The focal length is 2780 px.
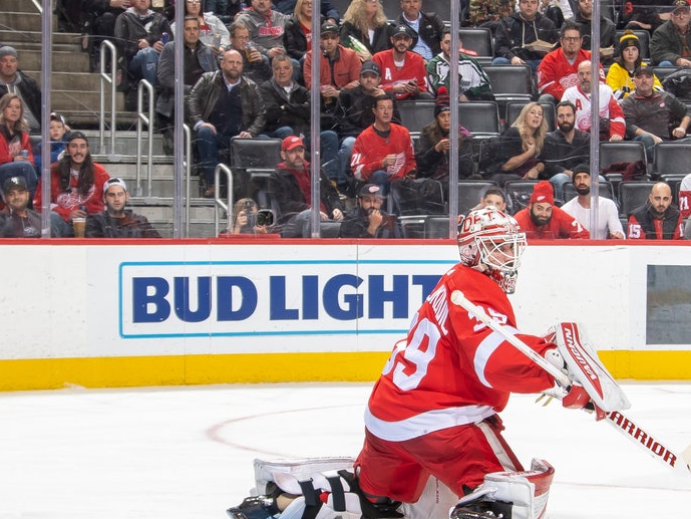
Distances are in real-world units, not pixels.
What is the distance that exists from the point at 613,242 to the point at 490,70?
4.58 ft

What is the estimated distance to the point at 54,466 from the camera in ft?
36.5

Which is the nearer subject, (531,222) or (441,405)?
(441,405)

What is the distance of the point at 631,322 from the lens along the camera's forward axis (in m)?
18.3

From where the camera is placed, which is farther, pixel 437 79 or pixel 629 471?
pixel 437 79

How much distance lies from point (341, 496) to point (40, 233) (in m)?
8.37

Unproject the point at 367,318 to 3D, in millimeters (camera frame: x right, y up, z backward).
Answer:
(142, -382, -17920)

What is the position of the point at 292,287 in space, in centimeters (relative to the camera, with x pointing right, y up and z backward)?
(-34, -18, -1760)

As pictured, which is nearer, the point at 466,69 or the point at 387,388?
the point at 387,388

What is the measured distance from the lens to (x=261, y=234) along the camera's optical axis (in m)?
17.4

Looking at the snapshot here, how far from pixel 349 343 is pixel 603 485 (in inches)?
296

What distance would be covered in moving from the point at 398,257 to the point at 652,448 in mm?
9436

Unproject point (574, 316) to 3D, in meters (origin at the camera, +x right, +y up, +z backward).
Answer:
(1.49, -0.37, -18.13)

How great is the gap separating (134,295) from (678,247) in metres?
3.71

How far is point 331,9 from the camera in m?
17.5

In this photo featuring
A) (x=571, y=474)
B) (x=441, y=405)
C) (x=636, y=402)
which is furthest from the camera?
(x=636, y=402)

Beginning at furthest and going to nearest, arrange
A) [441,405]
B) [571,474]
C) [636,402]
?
[636,402] > [571,474] > [441,405]

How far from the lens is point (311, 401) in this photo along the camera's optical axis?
1580cm

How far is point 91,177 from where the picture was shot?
1672 centimetres

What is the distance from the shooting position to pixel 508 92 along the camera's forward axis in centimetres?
1798

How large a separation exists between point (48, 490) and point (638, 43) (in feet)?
30.9

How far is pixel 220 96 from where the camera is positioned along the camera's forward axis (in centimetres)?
1695

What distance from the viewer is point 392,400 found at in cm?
824
